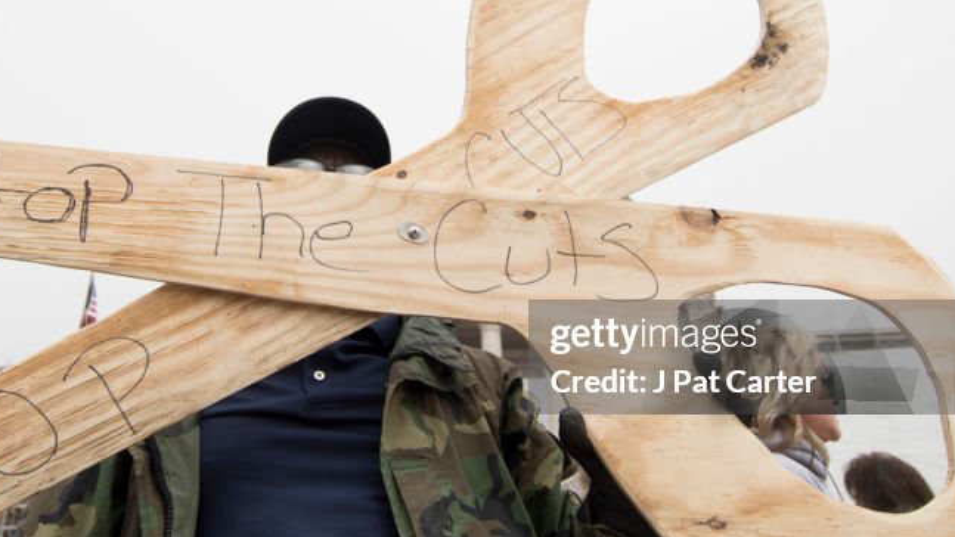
Question: How far does the camera sit from the giant wooden scissors, in meters? Reply in plain English.
Answer: The giant wooden scissors is at a depth of 0.804 meters.

Question: Which one is closer to the lens, the sunglasses seen at (322, 165) or the navy blue polo shirt, in this image? Reply in plain English.
Answer: Comparing the sunglasses seen at (322, 165) and the navy blue polo shirt, the smaller distance from the camera belongs to the navy blue polo shirt.

Question: The navy blue polo shirt seen at (304, 518) is how far from the sunglasses seen at (322, 165), in meters? Reply in plain English.
Answer: The segment joining the sunglasses seen at (322, 165) and the navy blue polo shirt seen at (304, 518) has a length of 0.475 meters.

